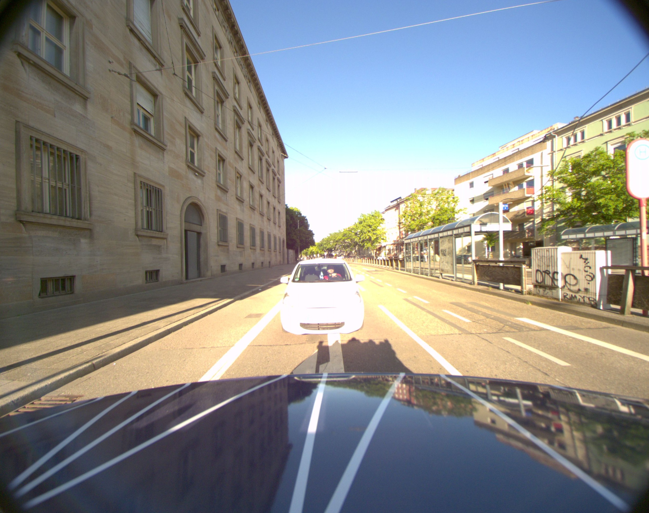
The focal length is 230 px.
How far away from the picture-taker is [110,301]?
7.82m

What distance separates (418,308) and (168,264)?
10.9m

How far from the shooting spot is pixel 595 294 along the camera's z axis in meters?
5.24

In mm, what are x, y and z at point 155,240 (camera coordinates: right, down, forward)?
(-7320, -807, 9768)

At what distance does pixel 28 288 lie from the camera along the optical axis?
18.6ft

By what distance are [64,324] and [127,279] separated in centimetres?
343

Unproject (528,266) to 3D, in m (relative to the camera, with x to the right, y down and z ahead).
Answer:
(6.02, 0.23, 6.76)

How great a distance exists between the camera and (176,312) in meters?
6.76

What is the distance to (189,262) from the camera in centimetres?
1269

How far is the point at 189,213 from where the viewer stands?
12.8 meters

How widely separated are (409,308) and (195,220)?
1266 centimetres

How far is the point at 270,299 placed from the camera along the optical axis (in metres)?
9.13

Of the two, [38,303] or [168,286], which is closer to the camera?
[38,303]

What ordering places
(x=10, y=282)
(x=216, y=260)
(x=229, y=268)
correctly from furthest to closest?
(x=229, y=268)
(x=216, y=260)
(x=10, y=282)

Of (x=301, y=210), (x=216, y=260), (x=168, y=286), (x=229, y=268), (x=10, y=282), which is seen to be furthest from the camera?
(x=301, y=210)

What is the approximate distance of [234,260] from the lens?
18198 mm

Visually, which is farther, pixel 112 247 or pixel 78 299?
pixel 112 247

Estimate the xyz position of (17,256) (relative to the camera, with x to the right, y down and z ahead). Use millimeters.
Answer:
(-7433, -50, 5503)

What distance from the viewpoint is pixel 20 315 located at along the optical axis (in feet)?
18.1

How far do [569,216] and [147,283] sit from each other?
113 feet

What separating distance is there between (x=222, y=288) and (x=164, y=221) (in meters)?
4.02

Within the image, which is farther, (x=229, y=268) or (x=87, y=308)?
(x=229, y=268)

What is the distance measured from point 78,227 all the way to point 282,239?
30766 millimetres
